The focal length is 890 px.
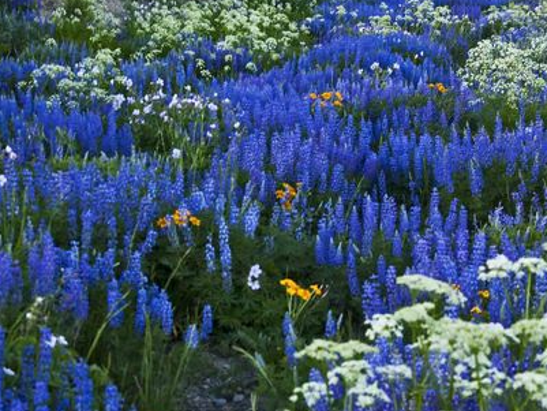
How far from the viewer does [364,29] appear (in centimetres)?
1392

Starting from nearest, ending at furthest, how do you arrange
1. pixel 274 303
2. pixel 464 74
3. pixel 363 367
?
pixel 363 367
pixel 274 303
pixel 464 74

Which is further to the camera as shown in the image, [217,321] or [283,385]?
[217,321]

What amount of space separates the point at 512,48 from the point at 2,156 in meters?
7.26

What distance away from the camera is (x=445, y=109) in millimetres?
8686

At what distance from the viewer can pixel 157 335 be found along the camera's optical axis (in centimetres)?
430

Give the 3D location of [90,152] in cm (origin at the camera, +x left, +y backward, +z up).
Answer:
(150, -732, 44)

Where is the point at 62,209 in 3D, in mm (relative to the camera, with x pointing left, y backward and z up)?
(1266, -5343, -25)

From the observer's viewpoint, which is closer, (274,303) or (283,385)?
(283,385)

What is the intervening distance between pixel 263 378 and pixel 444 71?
7.67 meters

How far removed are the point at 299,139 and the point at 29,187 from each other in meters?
2.27

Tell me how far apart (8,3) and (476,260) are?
9479 millimetres

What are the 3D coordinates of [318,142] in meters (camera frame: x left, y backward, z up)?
(-0.37, -7.33, 0.52)

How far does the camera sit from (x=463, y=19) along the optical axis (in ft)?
49.8

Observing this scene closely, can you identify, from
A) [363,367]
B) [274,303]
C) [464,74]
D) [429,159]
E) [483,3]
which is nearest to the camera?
[363,367]

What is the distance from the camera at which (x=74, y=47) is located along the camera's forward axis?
10803 millimetres

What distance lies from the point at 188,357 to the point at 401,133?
3.76 meters

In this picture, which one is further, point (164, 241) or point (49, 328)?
point (164, 241)

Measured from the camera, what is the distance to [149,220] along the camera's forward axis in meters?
5.34

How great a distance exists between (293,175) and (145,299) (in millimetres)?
2524

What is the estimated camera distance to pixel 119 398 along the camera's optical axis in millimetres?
3400

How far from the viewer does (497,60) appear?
378 inches

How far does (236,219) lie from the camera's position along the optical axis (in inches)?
216
